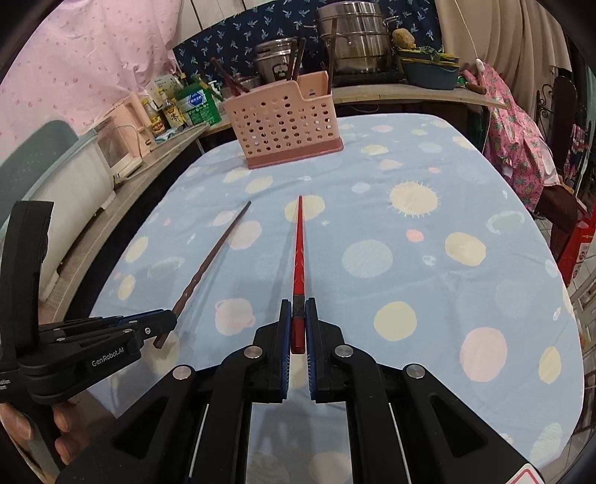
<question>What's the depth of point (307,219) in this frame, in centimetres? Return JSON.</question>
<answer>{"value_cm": 27.6}</answer>
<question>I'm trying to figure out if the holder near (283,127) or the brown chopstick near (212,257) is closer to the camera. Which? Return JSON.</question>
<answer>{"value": "brown chopstick"}</answer>
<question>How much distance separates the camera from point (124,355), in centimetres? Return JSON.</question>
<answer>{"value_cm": 8.8}</answer>
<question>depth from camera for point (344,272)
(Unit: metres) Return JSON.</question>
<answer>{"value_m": 0.213}</answer>
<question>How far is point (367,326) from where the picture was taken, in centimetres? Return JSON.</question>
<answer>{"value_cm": 17.3}</answer>
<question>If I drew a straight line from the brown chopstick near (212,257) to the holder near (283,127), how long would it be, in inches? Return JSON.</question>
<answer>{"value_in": 9.7}</answer>
